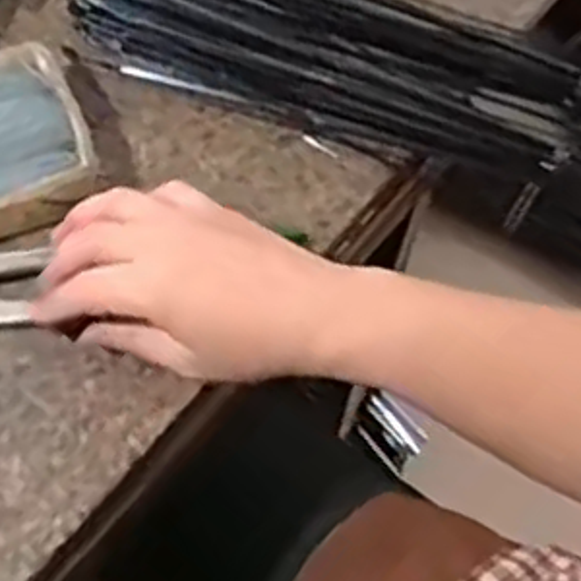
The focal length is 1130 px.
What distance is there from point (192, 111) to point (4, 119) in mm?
99

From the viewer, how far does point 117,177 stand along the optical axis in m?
0.557

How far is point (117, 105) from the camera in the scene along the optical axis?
0.571 m

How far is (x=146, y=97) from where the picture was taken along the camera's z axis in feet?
1.879

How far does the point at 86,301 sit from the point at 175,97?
0.155 m

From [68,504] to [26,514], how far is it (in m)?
0.018

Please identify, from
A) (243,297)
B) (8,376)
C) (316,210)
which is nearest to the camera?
(243,297)

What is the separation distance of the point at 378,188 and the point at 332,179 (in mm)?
28

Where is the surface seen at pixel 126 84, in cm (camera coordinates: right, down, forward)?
(-8.5, -10.7, 57.6)

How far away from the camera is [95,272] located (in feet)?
1.515

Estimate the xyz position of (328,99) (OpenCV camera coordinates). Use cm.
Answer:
(2.0, -10.0, 58.5)

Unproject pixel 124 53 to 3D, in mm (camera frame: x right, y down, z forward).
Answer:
(-87, -125, 580)

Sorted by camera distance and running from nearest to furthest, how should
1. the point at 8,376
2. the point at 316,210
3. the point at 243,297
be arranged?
the point at 243,297 < the point at 8,376 < the point at 316,210

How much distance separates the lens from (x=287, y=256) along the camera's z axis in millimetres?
466

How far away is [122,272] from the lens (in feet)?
1.501

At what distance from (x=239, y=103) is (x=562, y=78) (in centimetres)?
16.8

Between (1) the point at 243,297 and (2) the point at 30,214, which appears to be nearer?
(1) the point at 243,297

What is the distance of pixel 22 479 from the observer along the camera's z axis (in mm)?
478

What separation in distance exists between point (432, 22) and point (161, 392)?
26.2cm

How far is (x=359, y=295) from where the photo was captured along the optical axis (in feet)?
1.505

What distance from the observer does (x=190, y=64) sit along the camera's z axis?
580mm
